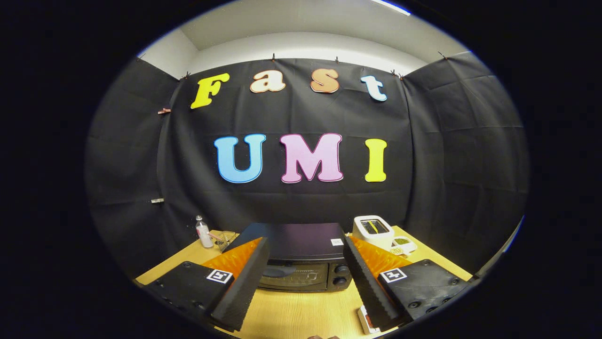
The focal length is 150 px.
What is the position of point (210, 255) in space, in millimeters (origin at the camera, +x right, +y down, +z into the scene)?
(-423, 405, 495)

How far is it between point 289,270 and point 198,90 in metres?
1.301

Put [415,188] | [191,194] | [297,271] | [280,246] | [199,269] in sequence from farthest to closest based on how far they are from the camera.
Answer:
[415,188]
[191,194]
[280,246]
[297,271]
[199,269]

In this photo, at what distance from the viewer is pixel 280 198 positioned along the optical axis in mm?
848

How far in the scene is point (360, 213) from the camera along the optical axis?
2.951 ft

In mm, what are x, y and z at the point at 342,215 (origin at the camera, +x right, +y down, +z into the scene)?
(222, 278, 885)

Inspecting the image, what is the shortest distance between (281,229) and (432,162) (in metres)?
1.110

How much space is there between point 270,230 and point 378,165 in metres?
0.789

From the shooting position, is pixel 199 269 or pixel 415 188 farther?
pixel 415 188

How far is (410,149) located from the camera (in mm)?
939

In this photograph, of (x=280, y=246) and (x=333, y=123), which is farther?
(x=333, y=123)

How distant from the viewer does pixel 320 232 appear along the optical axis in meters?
0.427

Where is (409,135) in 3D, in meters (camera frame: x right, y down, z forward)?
(0.785, -0.350, 0.933)

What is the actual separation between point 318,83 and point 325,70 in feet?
0.520

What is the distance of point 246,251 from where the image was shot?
10.8 centimetres

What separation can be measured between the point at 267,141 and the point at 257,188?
0.309m

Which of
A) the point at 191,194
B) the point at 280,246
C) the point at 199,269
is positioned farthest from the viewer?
the point at 191,194

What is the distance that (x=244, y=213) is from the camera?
0.825m

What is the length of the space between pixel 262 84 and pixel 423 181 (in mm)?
1355

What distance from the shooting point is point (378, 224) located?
0.516 metres

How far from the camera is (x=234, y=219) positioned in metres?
0.816

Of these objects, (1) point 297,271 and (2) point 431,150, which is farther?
(2) point 431,150

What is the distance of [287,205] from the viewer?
0.851 metres
